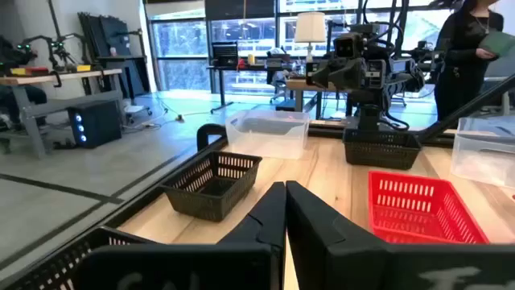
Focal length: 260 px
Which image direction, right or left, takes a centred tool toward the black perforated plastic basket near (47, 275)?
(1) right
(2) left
(2) left
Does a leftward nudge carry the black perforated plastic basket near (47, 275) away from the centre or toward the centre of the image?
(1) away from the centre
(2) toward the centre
(1) away from the centre
